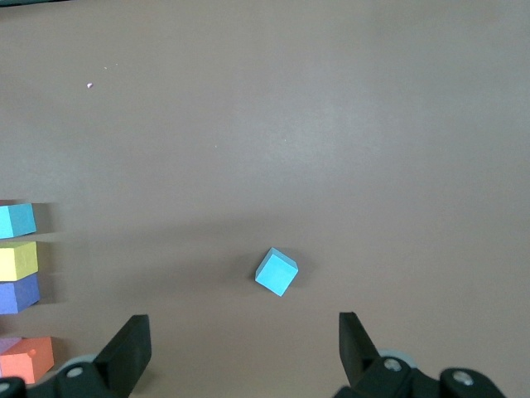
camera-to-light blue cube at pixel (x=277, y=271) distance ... 23.6 inches
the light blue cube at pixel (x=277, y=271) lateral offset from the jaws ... 1.3 inches right
